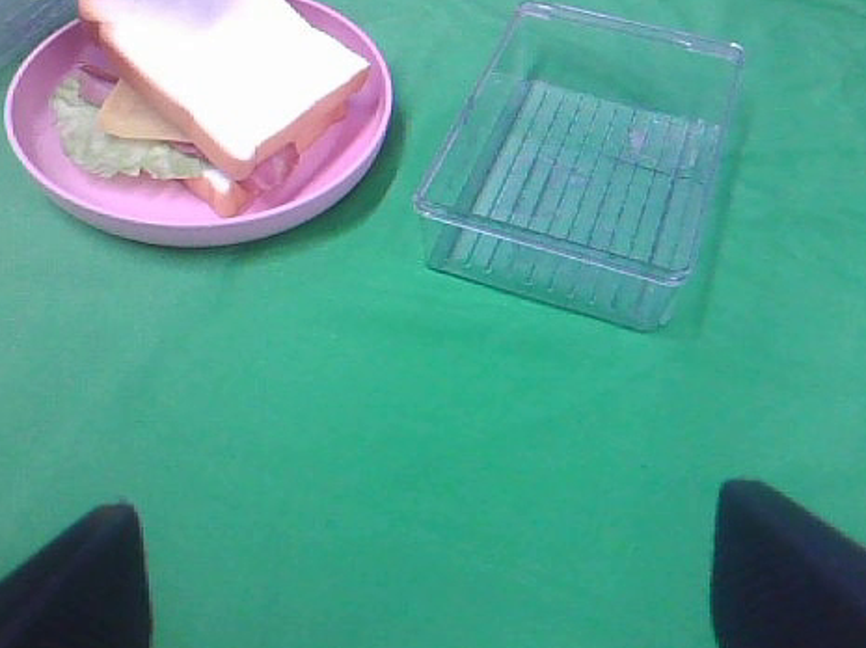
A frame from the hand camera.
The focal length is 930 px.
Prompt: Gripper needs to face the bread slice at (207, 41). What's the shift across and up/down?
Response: Adjust 0.10 meters left and 0.03 meters up.

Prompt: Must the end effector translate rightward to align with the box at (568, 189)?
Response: yes

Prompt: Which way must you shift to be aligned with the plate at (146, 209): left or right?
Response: Left.

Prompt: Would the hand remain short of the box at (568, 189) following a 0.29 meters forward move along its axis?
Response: yes

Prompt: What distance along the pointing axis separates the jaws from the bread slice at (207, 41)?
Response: That'd be 0.40 meters.

